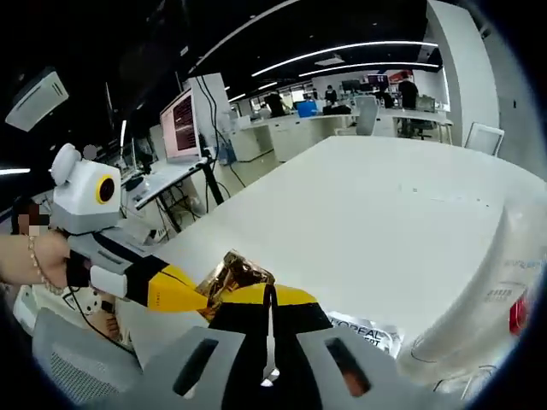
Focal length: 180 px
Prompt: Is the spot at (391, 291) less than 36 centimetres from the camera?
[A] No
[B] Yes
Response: [B]

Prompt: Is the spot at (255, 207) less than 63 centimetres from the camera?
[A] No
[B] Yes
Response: [B]

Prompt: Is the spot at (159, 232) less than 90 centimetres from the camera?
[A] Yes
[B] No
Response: [B]

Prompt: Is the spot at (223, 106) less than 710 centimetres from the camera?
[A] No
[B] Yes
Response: [B]

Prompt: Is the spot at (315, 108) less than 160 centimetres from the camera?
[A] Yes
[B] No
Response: [B]

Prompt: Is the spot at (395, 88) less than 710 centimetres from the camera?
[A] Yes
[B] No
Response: [A]

